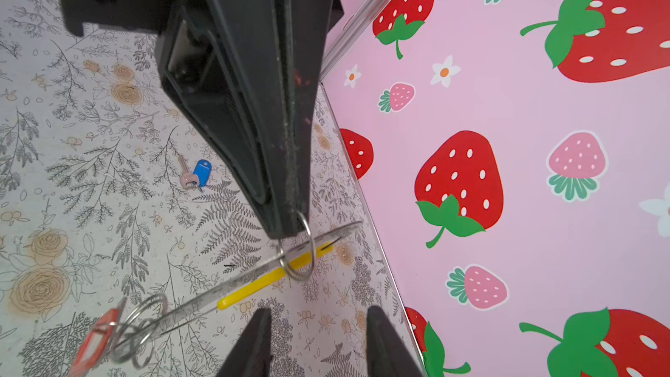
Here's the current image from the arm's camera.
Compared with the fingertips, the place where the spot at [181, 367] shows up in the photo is lower.
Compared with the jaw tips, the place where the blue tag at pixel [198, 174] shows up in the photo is higher.
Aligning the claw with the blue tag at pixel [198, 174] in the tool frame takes 17.3 cm to the left and 11.8 cm down.
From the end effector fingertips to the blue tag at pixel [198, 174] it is 37.6 cm.
